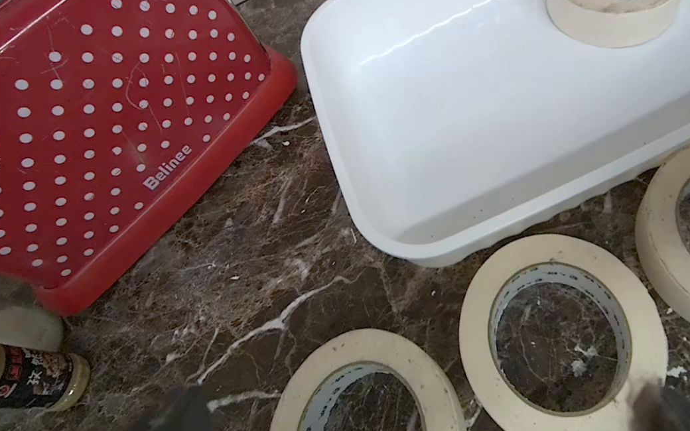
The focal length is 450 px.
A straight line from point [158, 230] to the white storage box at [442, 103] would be 26.3 centimeters long.
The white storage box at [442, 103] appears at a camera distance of 38.0 centimeters.
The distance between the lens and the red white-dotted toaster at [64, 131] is 33.2 centimeters.
